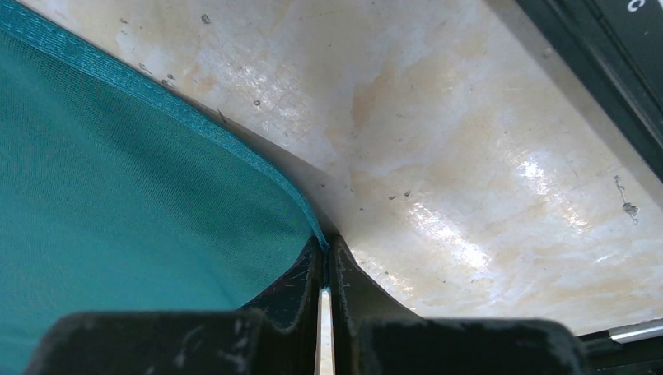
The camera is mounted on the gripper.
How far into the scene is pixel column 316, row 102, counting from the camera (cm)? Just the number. 10.5
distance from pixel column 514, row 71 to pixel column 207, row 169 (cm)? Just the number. 10.0
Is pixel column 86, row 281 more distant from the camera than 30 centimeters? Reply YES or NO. NO
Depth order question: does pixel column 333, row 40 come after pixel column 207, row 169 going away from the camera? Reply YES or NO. NO
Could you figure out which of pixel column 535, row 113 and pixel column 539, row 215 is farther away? pixel column 539, row 215
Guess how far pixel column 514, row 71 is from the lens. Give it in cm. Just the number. 9.1
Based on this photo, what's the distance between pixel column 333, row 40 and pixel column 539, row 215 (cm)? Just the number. 9.5
